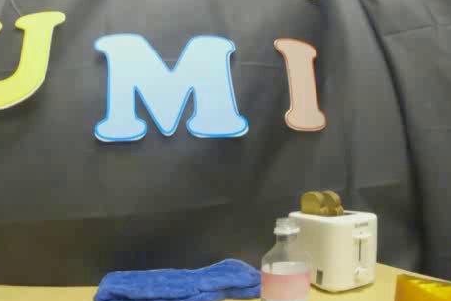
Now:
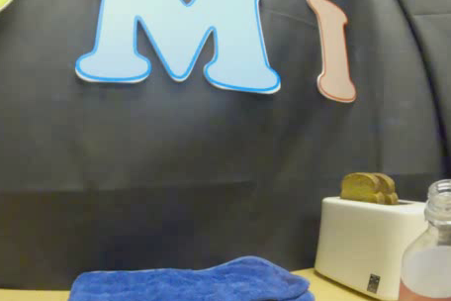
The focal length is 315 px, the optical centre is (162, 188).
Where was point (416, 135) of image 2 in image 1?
[386, 150]
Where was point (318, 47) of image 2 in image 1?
[286, 86]
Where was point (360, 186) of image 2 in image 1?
[312, 202]
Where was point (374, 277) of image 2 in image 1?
[319, 272]
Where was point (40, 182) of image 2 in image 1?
[76, 211]
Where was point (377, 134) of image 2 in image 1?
[348, 152]
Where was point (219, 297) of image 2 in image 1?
[198, 285]
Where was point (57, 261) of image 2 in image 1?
[91, 266]
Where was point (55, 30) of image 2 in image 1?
[77, 95]
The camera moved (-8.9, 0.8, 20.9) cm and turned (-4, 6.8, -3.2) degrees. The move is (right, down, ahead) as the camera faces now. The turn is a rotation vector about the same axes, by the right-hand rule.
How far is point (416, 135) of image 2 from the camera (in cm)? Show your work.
Match in image 1: (386, 150)
Lens distortion: too large to triangulate
Depth by eye ≈ 62.9 cm
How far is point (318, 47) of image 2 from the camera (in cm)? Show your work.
Match in image 1: (286, 86)
Lens distortion: too large to triangulate
Depth by eye ≈ 58.7 cm
